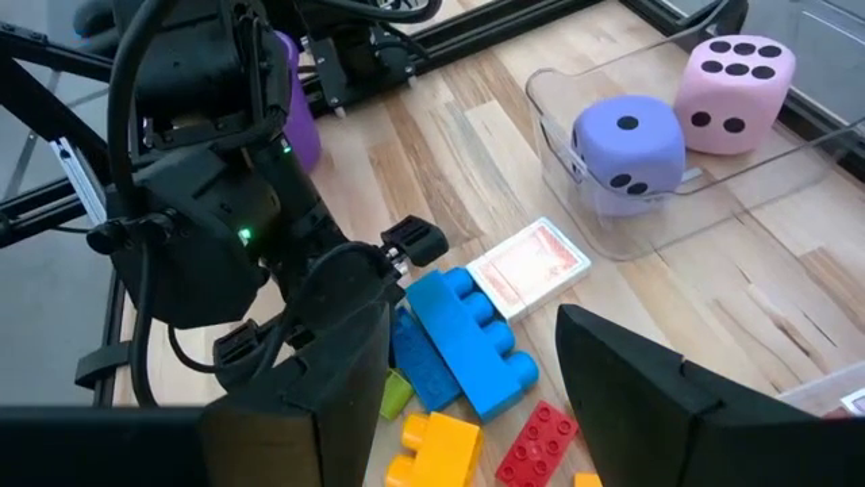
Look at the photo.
For a robot that picked up the pink die @ <739, 68>, which way would it carry it to reach the green block @ <398, 387>, left or right in the frame? -> Left.
The long blue block @ <473, 338> doesn't move. Which way, right or left, does the pink die @ <739, 68> need to travel in the image to reach it? -> Left.
To put the purple die @ <629, 140> where the green block @ <398, 387> is, should it go right or left in the photo? -> Left.
Would the gripper's fingertips pass the purple die @ <629, 140> on a forward move of 60 centimeters? Yes or no? -> Yes.
Avoiding the purple die @ <629, 140>: gripper up or down in frame? -> Down.
